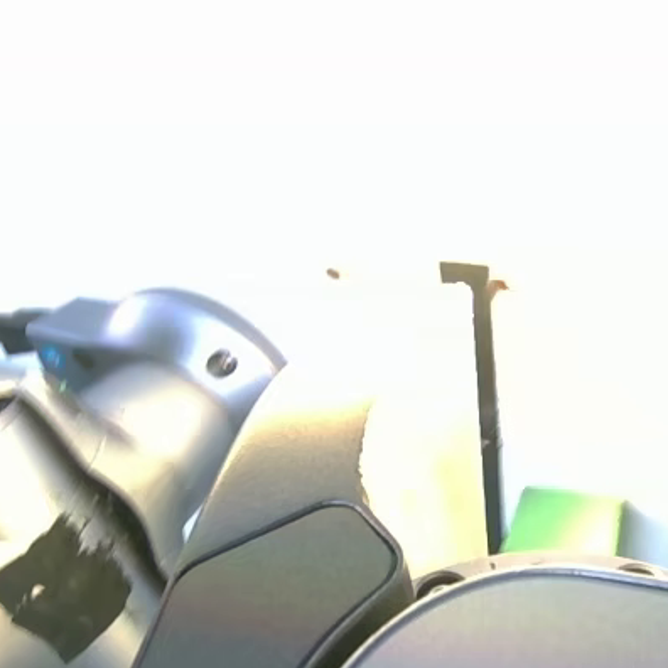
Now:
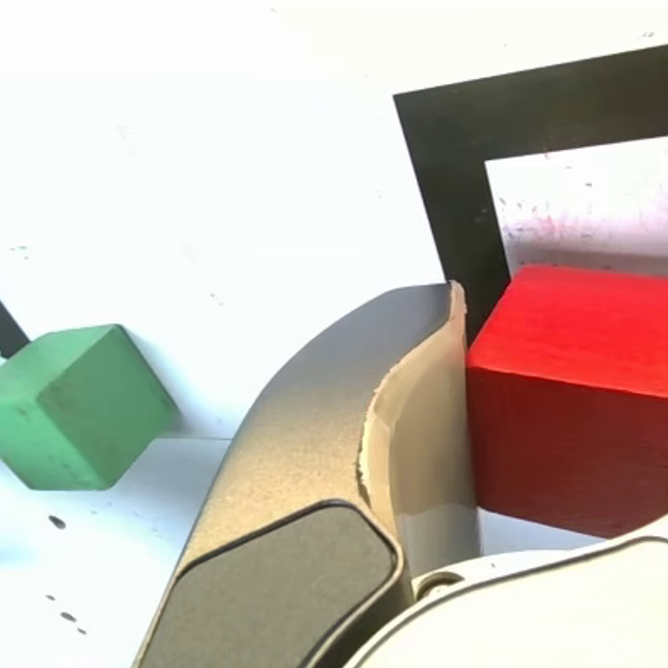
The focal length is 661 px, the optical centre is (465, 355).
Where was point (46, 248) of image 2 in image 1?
[593, 436]
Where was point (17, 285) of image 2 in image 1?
[531, 451]
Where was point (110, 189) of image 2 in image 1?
out of view
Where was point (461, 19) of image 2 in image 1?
out of view
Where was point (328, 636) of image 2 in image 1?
on the gripper
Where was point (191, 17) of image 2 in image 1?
out of view
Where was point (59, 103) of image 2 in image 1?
out of view
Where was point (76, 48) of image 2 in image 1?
out of view
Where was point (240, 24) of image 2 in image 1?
out of view
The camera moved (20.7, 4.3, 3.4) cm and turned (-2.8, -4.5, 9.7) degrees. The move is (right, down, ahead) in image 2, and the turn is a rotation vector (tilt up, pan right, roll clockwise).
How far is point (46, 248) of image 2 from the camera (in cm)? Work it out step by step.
Same point in image 1: (593, 436)
Lens distortion: small
With the camera's turn undone = (593, 436) rotated by (2.8, 4.5, -9.7) degrees = (656, 377)
Shift in x = 656 - 46 = 610 px
Pixels from centre = 656 - 465 = 191 px
Depth = (focal length * move right - pixels from centre * move ahead) / shift = (661 * 20.7 - 191 * 3.4) / 610 = (13682.7 - 649.4) / 610 = 13033.3 / 610 = 21.4 cm
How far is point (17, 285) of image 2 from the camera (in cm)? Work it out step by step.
Same point in image 1: (531, 451)
Lens distortion: small
With the camera's turn undone = (531, 451) rotated by (2.8, 4.5, -9.7) degrees = (596, 402)
Shift in x = 596 - 17 = 579 px
Pixels from centre = 596 - 465 = 131 px
Depth = (focal length * move right - pixels from centre * move ahead) / shift = (661 * 20.7 - 131 * 3.4) / 579 = (13682.7 - 445.4) / 579 = 13237.3 / 579 = 22.9 cm
